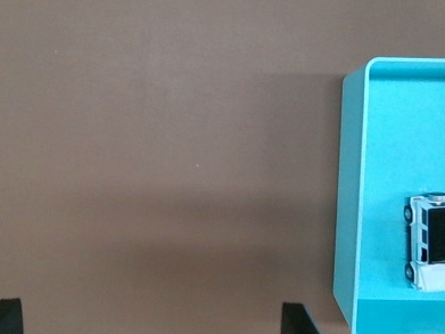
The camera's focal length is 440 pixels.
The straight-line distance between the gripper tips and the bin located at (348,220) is 42 cm.
